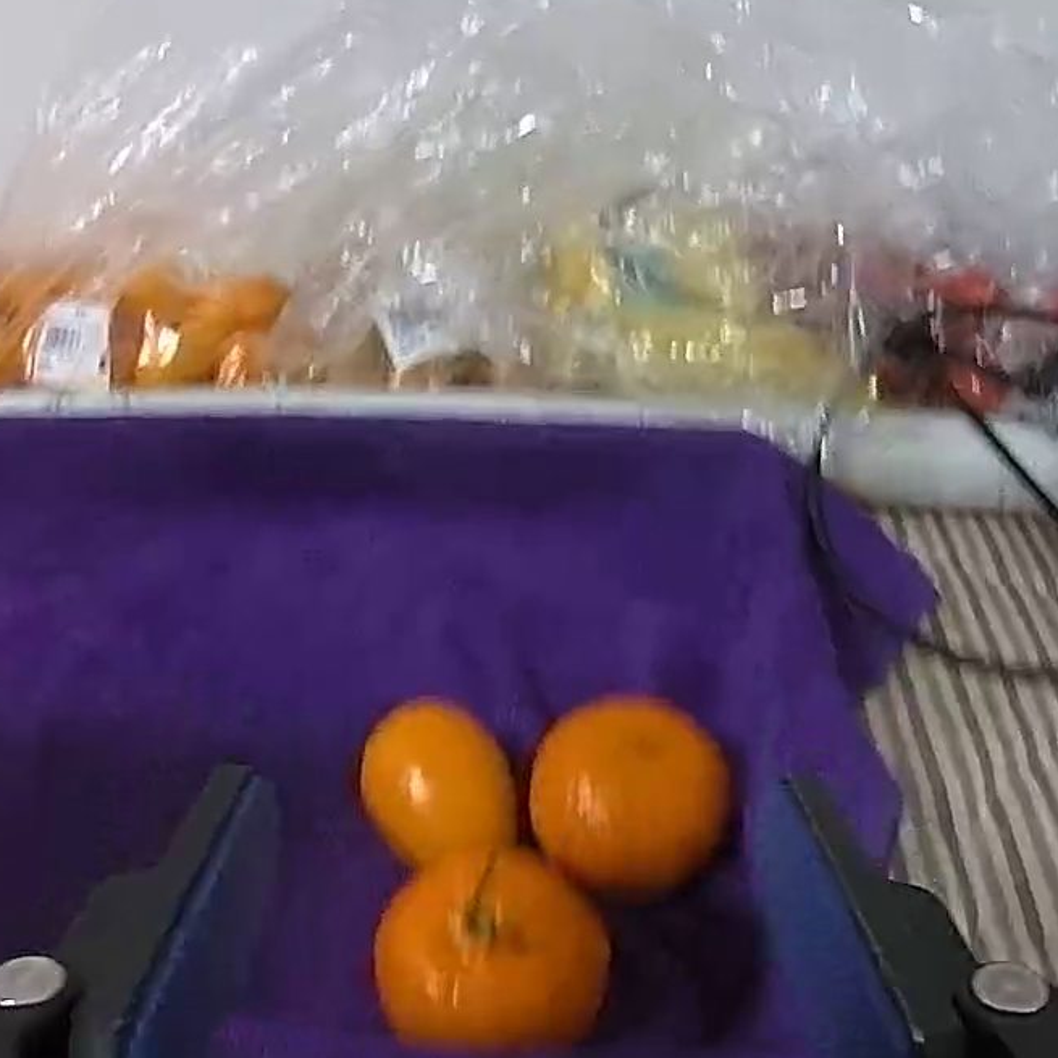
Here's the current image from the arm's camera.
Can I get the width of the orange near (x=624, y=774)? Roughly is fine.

42mm

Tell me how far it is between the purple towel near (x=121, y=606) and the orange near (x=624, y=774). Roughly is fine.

175mm

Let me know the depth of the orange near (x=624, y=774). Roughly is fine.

197mm

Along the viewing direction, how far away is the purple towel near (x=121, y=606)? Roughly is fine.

293mm

